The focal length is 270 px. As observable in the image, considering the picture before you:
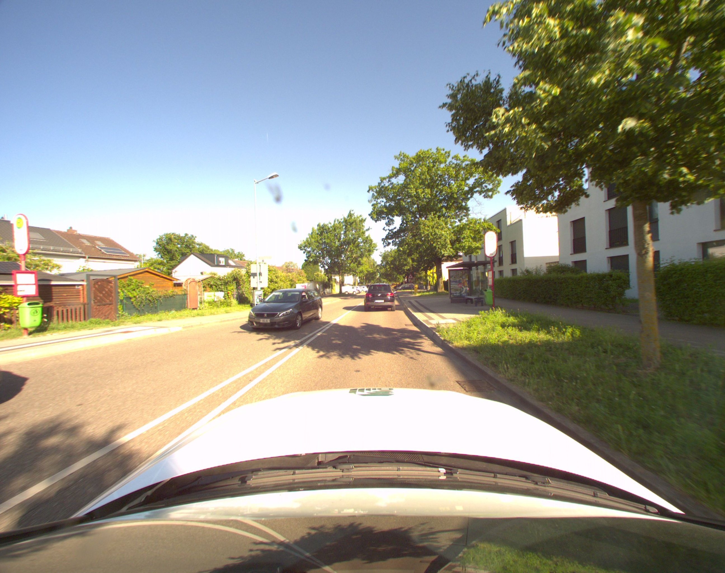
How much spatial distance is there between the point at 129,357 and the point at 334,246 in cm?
3631

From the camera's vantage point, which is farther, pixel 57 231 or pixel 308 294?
pixel 57 231

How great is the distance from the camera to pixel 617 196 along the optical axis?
3.36 meters

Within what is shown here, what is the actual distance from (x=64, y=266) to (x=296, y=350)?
16822 mm

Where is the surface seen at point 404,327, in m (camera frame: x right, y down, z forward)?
(1.38, 1.57, 10.14)

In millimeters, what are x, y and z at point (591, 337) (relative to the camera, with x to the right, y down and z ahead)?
(4967, 1160, 6024)

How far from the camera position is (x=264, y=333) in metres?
9.13

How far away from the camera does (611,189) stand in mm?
3591

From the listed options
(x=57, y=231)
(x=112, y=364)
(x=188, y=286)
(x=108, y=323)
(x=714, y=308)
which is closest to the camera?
(x=112, y=364)

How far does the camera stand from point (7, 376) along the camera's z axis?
339 centimetres

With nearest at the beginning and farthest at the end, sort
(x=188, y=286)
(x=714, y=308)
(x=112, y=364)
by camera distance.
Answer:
(x=112, y=364) < (x=714, y=308) < (x=188, y=286)

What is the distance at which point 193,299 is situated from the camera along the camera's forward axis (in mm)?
16932

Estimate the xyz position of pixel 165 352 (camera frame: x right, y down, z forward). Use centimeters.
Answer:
(-486, 160, 650)

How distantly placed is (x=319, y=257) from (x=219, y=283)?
847 inches

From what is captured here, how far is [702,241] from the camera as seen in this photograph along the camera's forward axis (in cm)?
1163

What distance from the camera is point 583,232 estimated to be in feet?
61.1

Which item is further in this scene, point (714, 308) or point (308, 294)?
point (308, 294)

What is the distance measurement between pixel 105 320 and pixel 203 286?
8665 mm

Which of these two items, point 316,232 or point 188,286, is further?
point 316,232

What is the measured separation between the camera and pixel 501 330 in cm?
730

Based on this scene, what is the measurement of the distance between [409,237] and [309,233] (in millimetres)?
21854

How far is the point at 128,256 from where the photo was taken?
103 feet

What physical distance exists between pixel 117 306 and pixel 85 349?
6448mm
